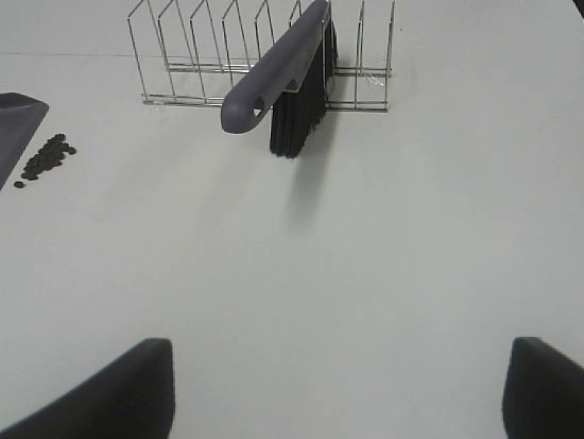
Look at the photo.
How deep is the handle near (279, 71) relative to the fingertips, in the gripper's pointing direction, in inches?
15.4 inches
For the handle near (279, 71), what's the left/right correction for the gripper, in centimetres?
4.5 centimetres left
